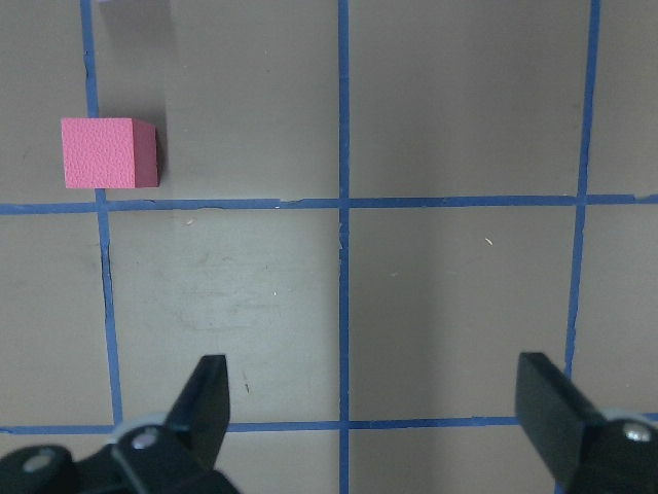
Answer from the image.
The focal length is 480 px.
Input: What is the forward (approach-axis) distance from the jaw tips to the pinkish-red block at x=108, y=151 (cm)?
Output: 26.4 cm
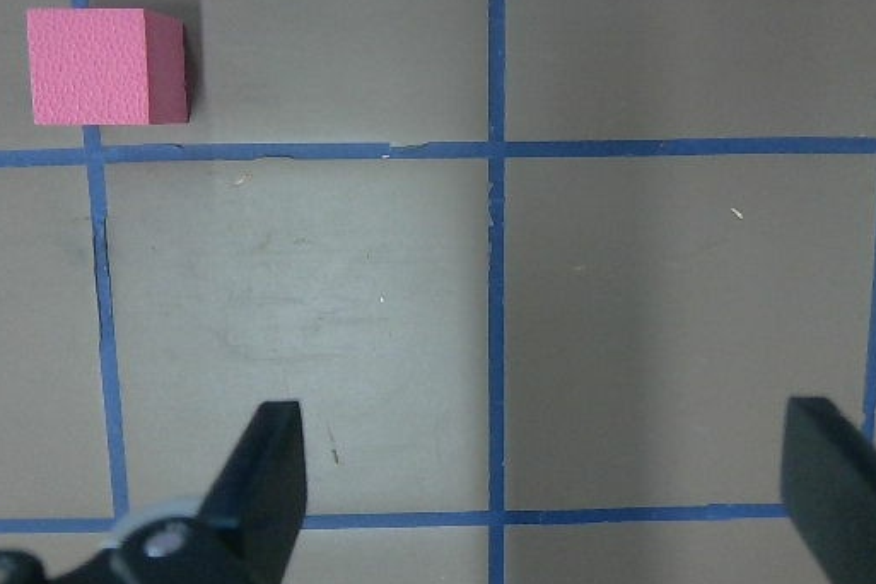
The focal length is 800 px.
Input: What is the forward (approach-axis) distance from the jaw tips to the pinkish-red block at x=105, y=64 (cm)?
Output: 26.4 cm
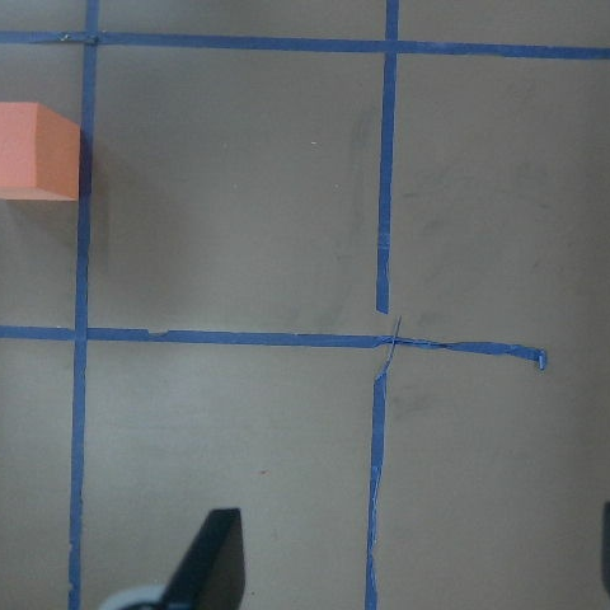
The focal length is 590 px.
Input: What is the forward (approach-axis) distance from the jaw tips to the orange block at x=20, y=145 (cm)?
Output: 27.2 cm
